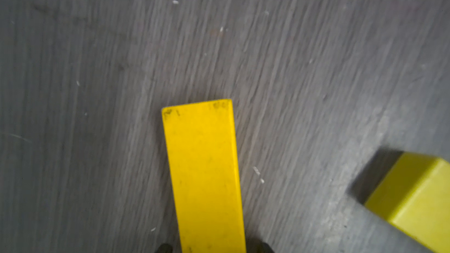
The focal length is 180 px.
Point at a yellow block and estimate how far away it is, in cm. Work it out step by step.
Location: (199, 130)
Edges: (176, 212), (241, 203)
Apparent size = √((241 - 176)² + (212 - 203)²) = 66 px
Real size ≈ 2.8 cm
Distance from the camera = focal length · real size / apparent size = 180 · 2.8 / 66 = 7.6 cm
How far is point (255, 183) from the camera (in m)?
0.087
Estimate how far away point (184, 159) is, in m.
0.076
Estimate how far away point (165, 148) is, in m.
0.089
